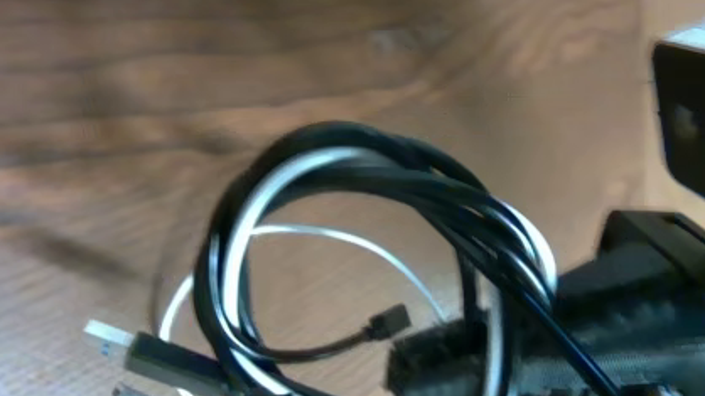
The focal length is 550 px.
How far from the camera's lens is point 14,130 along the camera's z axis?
0.672 feet

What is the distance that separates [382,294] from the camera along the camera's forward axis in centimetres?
35.2

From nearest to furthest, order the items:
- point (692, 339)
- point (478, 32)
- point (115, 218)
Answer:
point (692, 339) → point (115, 218) → point (478, 32)

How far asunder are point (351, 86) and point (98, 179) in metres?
0.150

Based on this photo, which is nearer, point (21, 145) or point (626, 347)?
point (626, 347)

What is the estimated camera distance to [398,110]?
353mm

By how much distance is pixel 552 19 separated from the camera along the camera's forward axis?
0.506 meters

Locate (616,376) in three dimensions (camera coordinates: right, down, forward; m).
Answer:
(0.058, 0.039, 0.113)

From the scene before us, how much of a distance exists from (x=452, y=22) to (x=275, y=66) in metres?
0.165

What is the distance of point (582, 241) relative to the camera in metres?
0.597

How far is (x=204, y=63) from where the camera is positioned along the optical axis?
0.840 ft

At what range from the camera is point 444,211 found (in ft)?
0.409

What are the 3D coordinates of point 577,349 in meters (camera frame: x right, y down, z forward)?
(0.050, 0.033, 0.115)

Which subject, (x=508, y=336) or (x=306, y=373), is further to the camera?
(x=306, y=373)

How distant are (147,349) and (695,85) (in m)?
0.153

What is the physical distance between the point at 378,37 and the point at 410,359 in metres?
0.244

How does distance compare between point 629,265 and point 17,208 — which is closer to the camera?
point 629,265

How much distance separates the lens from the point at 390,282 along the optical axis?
0.357 metres

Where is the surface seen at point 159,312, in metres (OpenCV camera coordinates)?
(-0.083, 0.050, 0.246)

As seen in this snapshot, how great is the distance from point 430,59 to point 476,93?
0.202ft

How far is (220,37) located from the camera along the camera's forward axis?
0.261m

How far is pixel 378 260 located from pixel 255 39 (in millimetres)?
151

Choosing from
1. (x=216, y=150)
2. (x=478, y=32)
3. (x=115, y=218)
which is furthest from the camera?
(x=478, y=32)
